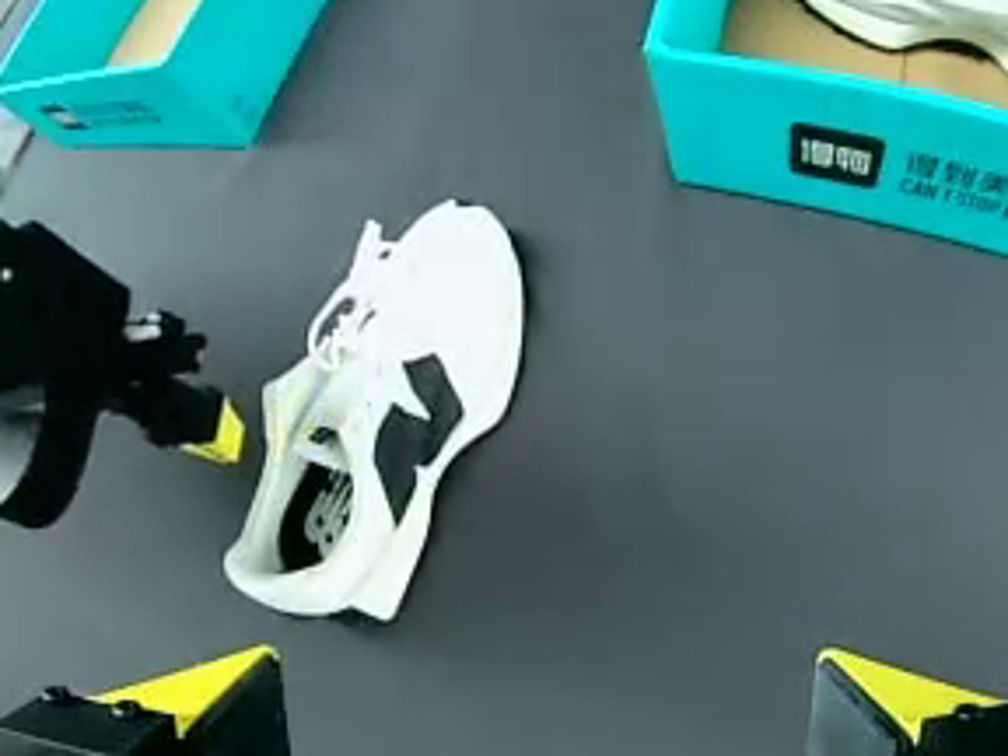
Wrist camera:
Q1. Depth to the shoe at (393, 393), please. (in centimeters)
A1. Estimated at 43.0 cm.

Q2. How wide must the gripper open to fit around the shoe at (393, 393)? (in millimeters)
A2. 121 mm

